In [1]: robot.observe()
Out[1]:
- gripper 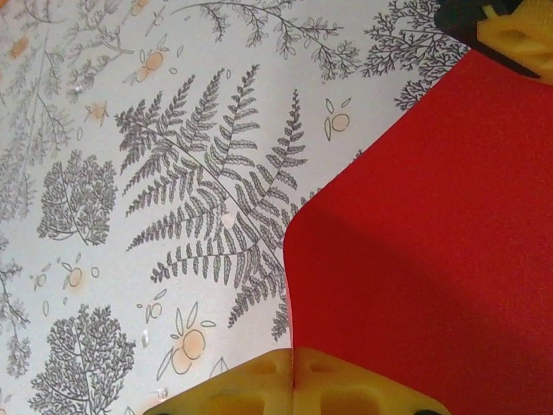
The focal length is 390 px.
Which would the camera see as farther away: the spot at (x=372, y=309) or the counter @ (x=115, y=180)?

The more distant is the counter @ (x=115, y=180).

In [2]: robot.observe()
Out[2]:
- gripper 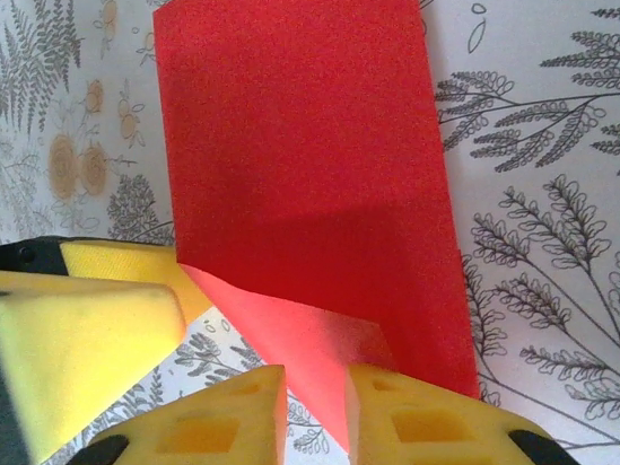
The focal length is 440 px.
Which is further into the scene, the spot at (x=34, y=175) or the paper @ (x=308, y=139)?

the spot at (x=34, y=175)

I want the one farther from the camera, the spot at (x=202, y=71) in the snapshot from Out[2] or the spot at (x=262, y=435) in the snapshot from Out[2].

the spot at (x=202, y=71) in the snapshot from Out[2]

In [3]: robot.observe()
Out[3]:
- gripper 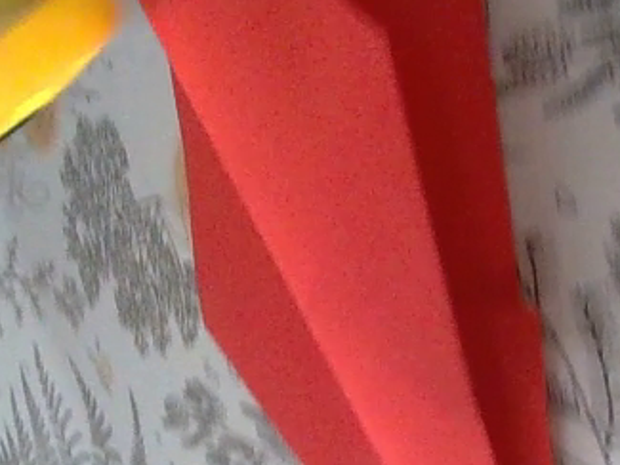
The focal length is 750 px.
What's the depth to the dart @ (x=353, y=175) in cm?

13.7 cm.

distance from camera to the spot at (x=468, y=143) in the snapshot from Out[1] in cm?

The depth is 11.6 cm.

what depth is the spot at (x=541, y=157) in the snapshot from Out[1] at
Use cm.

10.2 cm.

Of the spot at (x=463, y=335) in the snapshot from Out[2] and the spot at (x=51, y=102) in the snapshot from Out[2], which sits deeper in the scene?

Probably the spot at (x=51, y=102) in the snapshot from Out[2].

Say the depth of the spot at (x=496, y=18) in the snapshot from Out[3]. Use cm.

Somewhere near 12.2 cm.

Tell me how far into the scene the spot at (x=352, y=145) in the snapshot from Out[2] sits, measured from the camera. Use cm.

That's 13.1 cm.

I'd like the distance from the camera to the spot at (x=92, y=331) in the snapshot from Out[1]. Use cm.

The depth is 17.3 cm.

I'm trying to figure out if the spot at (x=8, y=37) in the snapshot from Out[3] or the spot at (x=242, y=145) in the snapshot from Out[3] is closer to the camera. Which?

That would be the spot at (x=8, y=37) in the snapshot from Out[3].

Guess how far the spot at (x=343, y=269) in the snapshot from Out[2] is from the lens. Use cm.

It's 13.5 cm away.

